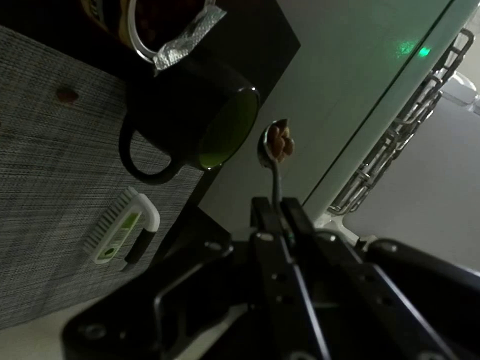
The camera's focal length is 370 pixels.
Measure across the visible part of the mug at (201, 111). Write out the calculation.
Real span ~ 13.8 cm
Edges: (119, 151), (254, 86)
Apparent span = sqrt((254 - 119)**2 + (151 - 86)**2) = 150 px
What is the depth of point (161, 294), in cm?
9.6
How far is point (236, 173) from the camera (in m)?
0.73
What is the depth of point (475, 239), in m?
1.02
